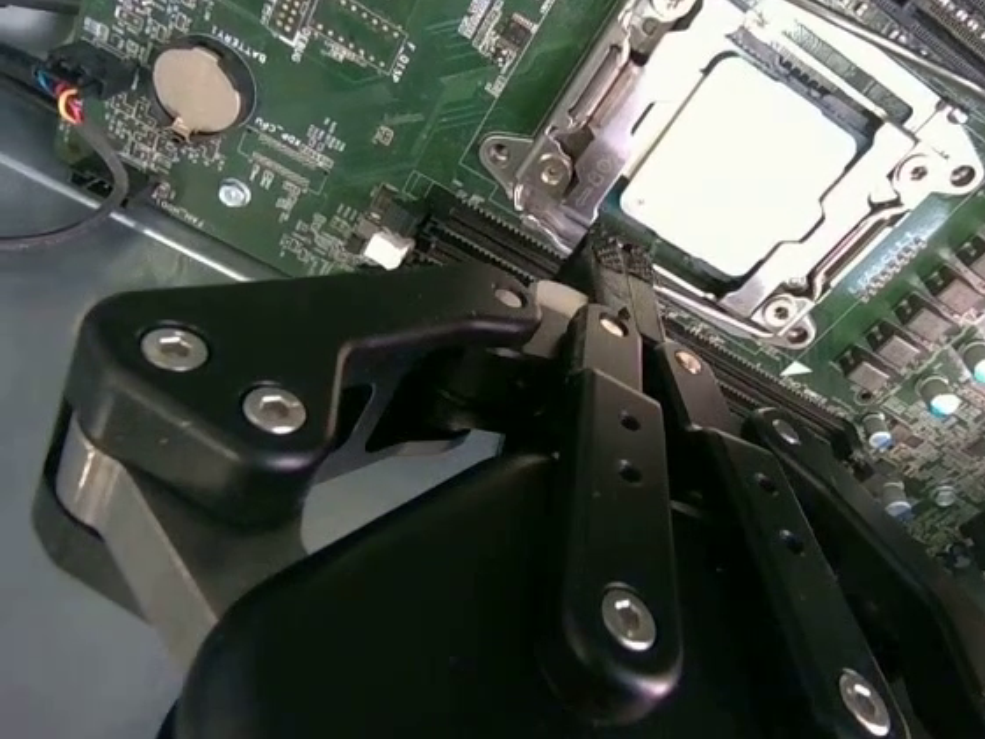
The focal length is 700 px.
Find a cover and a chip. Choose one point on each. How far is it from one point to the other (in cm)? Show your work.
Cover: at (589, 111), depth ~ 15.4 cm
Chip: at (748, 162), depth ~ 15.6 cm
Difference in the image plane ~ 3.7 cm
Depth difference = 15.6 - 15.4 = 0.2 cm
Distance = sqrt(difference in the image plane**2 + depth difference**2) = sqrt(3.7**2 + 0.2**2) = 3.7 cm
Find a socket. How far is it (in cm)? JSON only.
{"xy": [949, 181], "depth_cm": 16.1}
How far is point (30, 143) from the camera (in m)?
0.174
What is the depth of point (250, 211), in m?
0.180
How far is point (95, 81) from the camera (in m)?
0.150
